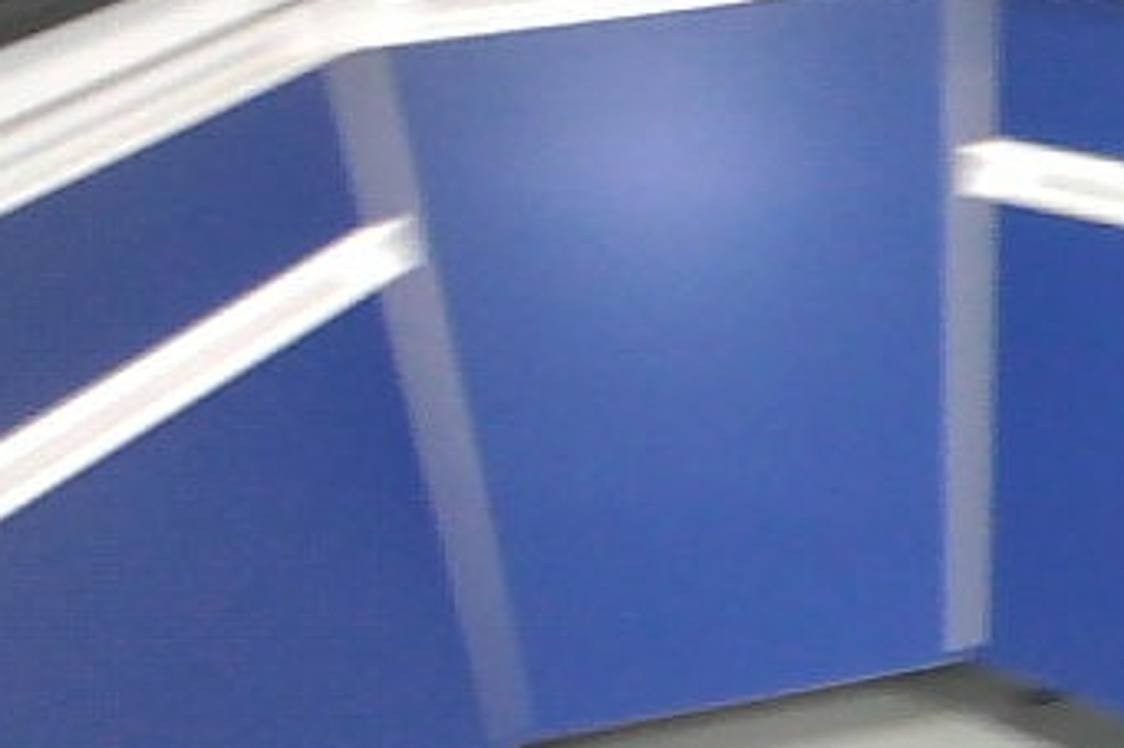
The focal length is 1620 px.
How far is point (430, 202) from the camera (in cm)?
101.7
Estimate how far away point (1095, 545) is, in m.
1.227
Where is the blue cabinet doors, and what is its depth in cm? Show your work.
Pixel: (707, 354)
Edges: (465, 394), (945, 330)
Size in pixels = sqrt((945 - 465)^2 + (394 - 330)^2) = 484 px
True size: about 33.7 cm
Depth = focal length * true size / size in pixels = 1620 * 33.7 / 484 = 112.8 cm
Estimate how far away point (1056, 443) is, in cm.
118.5
